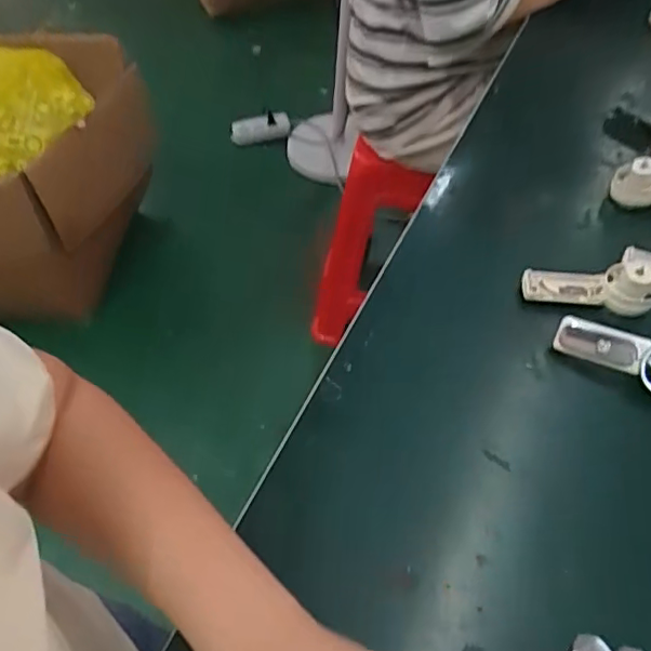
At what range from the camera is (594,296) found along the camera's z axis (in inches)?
19.04

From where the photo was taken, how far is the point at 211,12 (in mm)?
2051

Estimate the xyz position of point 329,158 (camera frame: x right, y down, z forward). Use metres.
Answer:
(0.005, -0.462, 1.757)

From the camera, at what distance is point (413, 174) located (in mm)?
1045

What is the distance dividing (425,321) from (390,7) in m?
0.614

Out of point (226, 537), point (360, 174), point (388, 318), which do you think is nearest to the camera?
point (226, 537)

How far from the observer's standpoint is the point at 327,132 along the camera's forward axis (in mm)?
1677

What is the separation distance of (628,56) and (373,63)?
1.098 feet

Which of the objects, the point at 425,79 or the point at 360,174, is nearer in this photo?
the point at 425,79

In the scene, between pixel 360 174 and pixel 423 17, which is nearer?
pixel 423 17

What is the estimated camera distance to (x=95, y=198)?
1536 millimetres

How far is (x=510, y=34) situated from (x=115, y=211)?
1.090 m

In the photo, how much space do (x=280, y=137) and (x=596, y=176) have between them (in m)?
1.284

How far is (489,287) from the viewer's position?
48.3cm

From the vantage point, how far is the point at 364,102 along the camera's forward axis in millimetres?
992

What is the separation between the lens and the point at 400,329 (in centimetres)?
46.5

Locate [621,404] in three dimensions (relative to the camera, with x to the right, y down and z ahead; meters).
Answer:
(0.198, 0.055, 0.430)

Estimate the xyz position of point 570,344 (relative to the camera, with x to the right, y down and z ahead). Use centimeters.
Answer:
(17.3, 1.5, 45.4)

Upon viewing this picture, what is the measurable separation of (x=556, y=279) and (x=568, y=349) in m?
0.064

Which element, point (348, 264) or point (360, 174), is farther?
point (348, 264)

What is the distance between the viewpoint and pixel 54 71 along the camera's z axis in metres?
1.132

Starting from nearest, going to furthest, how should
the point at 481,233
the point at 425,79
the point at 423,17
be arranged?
the point at 481,233, the point at 423,17, the point at 425,79

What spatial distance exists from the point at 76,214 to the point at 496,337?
4.503ft
